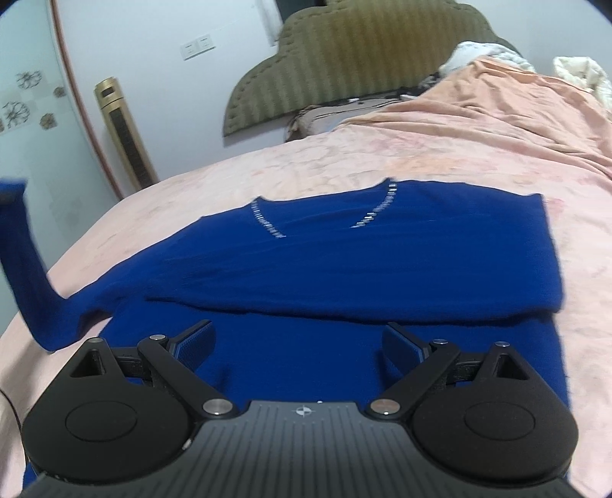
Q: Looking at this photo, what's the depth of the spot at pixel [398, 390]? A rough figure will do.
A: 6 cm
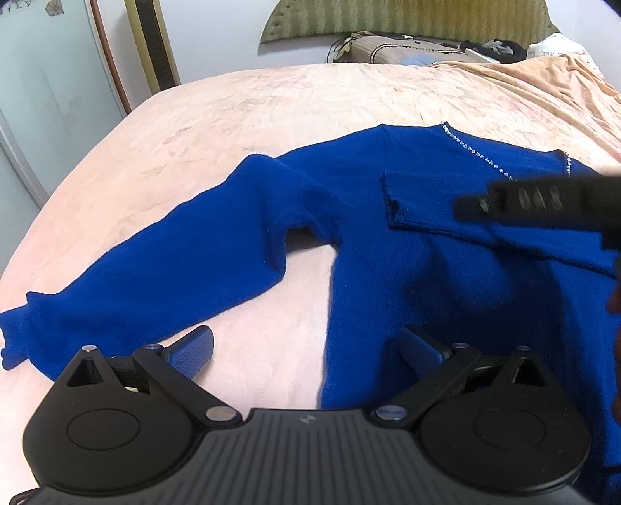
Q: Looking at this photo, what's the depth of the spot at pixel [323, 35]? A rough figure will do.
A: 106 cm
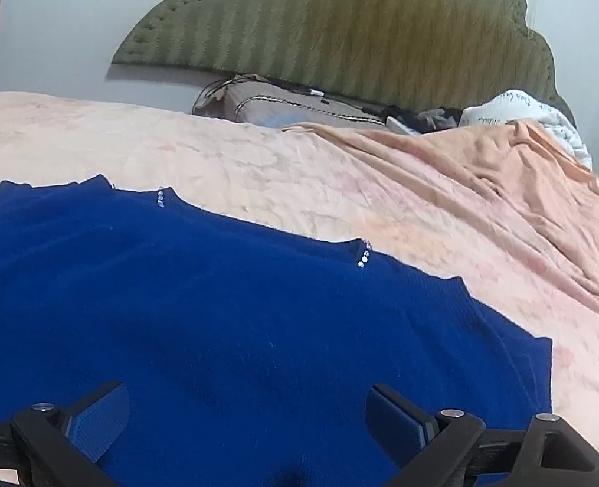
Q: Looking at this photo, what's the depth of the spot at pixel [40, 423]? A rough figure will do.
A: 7 cm
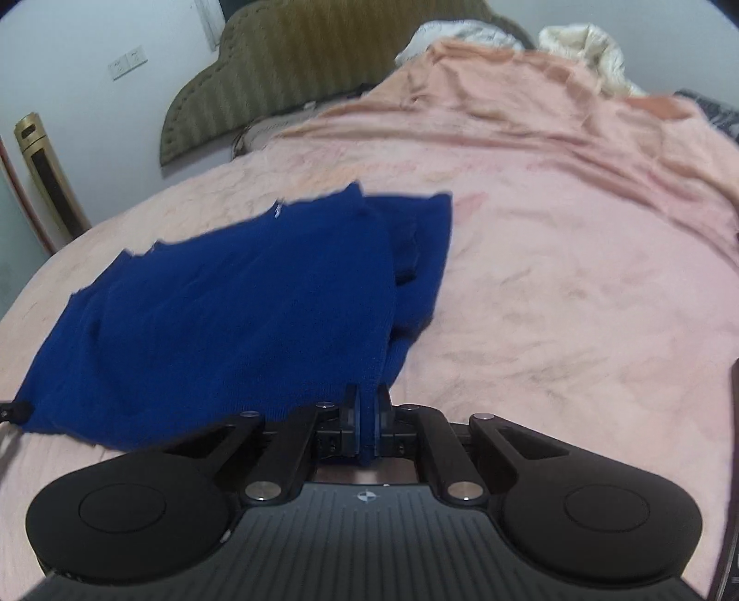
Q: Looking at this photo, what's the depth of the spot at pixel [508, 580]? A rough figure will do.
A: 3 cm
